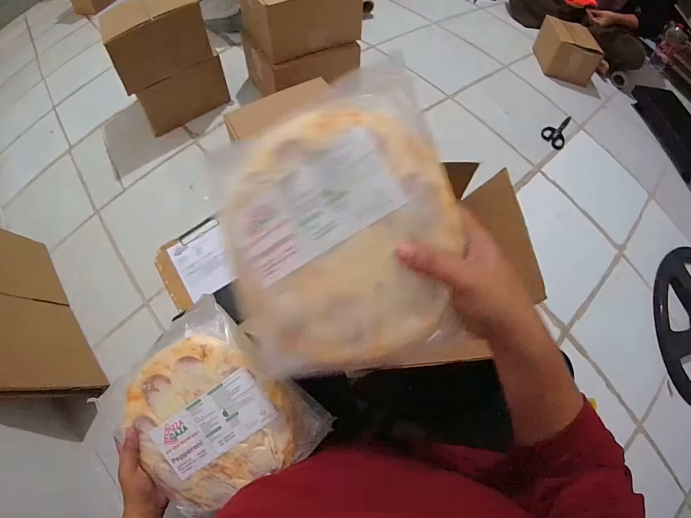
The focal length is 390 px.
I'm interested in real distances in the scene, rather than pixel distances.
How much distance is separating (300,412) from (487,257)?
27.8cm

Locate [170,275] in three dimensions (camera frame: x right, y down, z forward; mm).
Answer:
(-351, 30, 725)

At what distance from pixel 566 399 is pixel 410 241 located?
180 millimetres

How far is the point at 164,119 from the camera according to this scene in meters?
0.851

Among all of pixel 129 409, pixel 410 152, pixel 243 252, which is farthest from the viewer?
pixel 129 409

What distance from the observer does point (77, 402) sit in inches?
22.32

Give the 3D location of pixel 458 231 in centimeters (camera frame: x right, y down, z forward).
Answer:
(8.0, -2.0, 26.6)

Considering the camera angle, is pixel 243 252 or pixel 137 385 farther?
pixel 137 385

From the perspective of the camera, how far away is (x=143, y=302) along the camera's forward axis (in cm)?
71.2

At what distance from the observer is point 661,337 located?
27.16 inches

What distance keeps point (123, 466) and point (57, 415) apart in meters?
0.357

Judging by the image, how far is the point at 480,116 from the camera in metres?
0.949

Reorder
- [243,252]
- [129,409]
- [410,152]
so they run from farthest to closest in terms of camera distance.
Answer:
[129,409] > [243,252] > [410,152]

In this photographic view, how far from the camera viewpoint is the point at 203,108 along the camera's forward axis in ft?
2.965

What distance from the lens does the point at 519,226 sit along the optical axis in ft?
1.687

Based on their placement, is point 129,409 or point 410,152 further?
point 129,409

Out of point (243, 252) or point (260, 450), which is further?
point (260, 450)

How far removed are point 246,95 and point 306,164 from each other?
0.786 m

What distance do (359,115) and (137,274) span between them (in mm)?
640

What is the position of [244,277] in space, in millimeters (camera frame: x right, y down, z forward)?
(-91, 16, 343)

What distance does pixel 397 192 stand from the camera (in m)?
0.272

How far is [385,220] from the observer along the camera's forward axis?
28.0 centimetres

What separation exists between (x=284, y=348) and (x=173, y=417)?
177 millimetres
